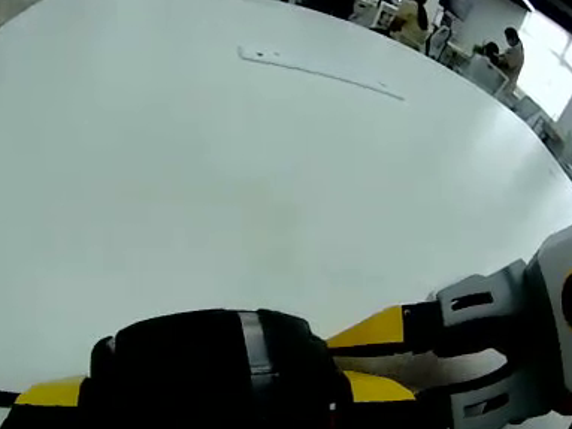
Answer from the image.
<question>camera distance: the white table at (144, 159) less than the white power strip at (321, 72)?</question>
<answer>Yes</answer>
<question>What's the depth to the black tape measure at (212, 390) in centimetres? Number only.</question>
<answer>6.6</answer>
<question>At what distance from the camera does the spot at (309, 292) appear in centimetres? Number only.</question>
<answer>19.4</answer>
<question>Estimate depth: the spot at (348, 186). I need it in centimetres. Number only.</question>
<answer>28.0</answer>
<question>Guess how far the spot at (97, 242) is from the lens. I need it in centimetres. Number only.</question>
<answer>16.2</answer>
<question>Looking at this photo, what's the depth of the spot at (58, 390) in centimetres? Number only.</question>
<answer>6.8</answer>
